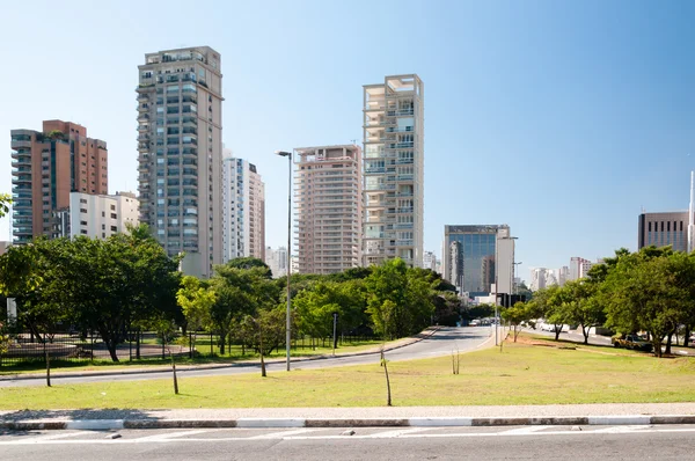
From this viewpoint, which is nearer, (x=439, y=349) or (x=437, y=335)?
(x=439, y=349)

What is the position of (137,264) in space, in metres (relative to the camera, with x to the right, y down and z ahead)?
(-17.90, 2.91, 42.91)

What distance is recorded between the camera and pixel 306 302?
5834 centimetres

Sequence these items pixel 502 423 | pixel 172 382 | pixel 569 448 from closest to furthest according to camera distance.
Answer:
1. pixel 569 448
2. pixel 502 423
3. pixel 172 382

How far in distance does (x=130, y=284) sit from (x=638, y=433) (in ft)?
129

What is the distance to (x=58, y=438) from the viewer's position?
1196 cm

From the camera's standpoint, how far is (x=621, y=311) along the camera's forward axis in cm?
4559

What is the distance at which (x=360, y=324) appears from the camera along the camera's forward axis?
2926 inches

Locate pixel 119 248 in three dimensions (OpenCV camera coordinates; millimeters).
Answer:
(-20138, 1588, 44594)

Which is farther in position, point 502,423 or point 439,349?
point 439,349

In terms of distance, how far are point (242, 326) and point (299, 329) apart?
11.4 metres

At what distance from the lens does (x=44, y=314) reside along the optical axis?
4175cm

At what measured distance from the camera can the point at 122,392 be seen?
19641mm

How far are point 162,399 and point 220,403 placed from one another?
2533 mm

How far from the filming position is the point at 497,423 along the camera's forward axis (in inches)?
503

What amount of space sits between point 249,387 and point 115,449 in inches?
364

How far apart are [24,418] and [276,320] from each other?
32689 mm

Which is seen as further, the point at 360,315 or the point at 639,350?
the point at 360,315

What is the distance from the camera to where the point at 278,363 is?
37062 millimetres

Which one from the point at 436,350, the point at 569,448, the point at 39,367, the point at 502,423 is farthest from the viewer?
the point at 436,350

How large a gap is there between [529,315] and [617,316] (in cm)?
2007

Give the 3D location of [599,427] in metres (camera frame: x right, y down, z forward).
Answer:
(6.16, 4.83, 12.33)

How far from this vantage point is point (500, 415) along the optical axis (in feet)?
43.0
